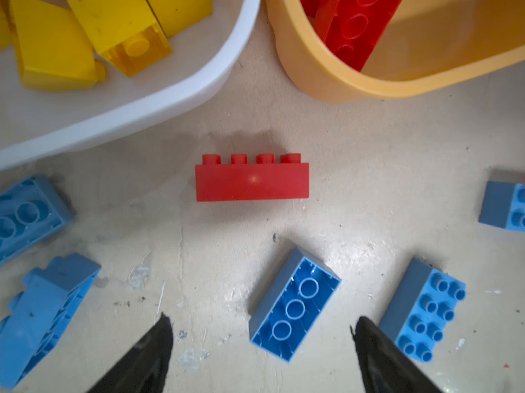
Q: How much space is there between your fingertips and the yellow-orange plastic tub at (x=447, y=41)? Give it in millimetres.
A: 201 millimetres
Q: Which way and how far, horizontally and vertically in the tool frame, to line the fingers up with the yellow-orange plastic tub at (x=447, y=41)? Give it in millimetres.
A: right: 122 millimetres; up: 107 millimetres
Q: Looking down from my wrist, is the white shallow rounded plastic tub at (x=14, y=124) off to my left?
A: yes
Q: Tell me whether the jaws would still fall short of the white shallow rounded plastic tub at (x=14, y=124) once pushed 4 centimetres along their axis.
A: yes
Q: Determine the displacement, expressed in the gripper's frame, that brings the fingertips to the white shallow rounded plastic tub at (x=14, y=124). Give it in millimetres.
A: left: 150 millimetres; up: 63 millimetres; forward: 77 millimetres
